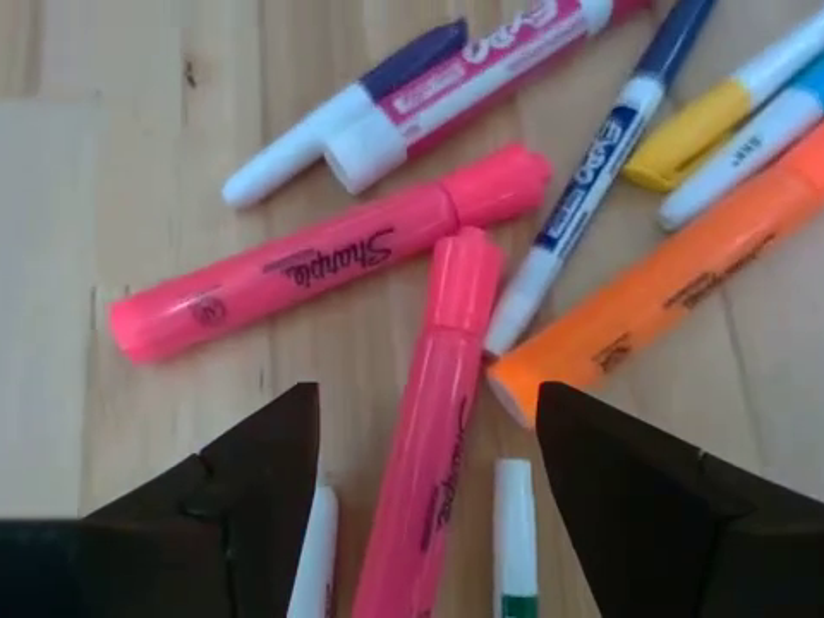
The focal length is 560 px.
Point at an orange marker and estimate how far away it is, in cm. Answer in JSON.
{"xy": [690, 258], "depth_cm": 13.5}
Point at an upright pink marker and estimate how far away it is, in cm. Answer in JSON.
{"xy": [430, 428], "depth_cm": 13.3}
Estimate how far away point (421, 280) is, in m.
0.15
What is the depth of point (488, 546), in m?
0.14
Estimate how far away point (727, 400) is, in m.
0.14
